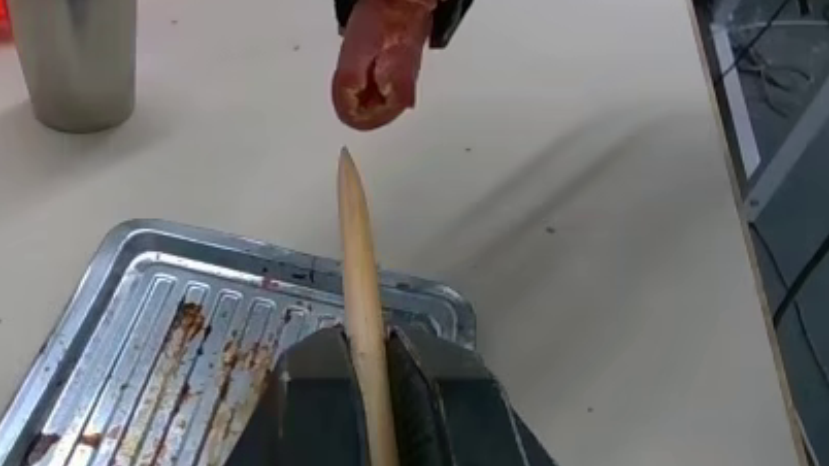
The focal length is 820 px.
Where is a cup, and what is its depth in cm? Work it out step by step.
Location: (60, 31)
Edge pixels: (9, 13), (135, 13)
Size in pixels = 135 - 9 = 126 px
True size ≈ 4.9 cm
Distance = focal length · true size / size in pixels = 820 · 4.9 / 126 = 31.9 cm
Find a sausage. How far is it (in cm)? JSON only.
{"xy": [396, 44], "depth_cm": 14.1}
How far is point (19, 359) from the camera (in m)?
0.272
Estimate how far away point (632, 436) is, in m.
0.273
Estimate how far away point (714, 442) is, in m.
0.275
